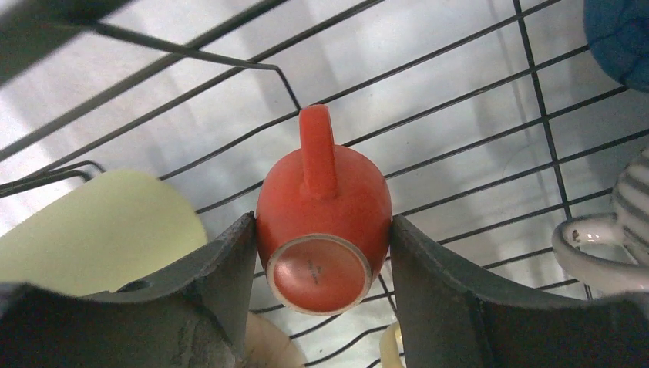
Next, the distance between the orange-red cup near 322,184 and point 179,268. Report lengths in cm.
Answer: about 5.5 cm
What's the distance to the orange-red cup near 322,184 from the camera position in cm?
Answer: about 12.2 cm
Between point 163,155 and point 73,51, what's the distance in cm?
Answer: about 8.2 cm
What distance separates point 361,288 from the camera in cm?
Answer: about 12.7 cm
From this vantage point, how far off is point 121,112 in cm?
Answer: about 21.9 cm
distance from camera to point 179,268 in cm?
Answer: about 8.8 cm
